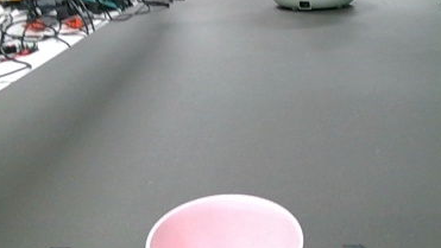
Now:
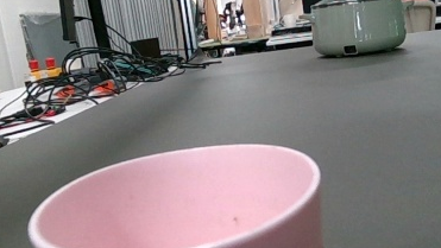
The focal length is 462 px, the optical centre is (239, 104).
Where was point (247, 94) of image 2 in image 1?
[208, 52]
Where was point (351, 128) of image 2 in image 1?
[288, 107]
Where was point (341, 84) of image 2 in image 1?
[290, 50]
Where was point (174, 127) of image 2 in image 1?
[144, 88]
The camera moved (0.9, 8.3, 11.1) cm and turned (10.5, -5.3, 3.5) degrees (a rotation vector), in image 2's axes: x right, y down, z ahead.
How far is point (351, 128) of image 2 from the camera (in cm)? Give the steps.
Match in image 1: (288, 107)
Lens distortion: small
Without the rotation = (288, 107) rotated by (-10.5, 5.3, -3.5) degrees = (336, 189)
Shift in y = 189 − 128 = 61 px
Pixels from centre = 189 − 104 = 85 px
Depth = (focal length × move down − pixels from centre × move ahead) ÷ shift = (462 × 8.3 − 85 × 11.1) ÷ 61 = (3834.6 − 943.5) ÷ 61 = 2891.1 ÷ 61 = 47.4 cm
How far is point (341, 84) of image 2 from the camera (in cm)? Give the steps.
Match in image 1: (290, 50)
Lens distortion: small
Without the rotation = (290, 50) rotated by (-10.5, 5.3, -3.5) degrees = (333, 130)
Shift in y = 130 − 84 = 46 px
Pixels from centre = 130 − 104 = 26 px
Depth = (focal length × move down − pixels from centre × move ahead) ÷ shift = (462 × 8.3 − 26 × 11.1) ÷ 46 = (3834.6 − 288.6) ÷ 46 = 3546 ÷ 46 = 77.1 cm
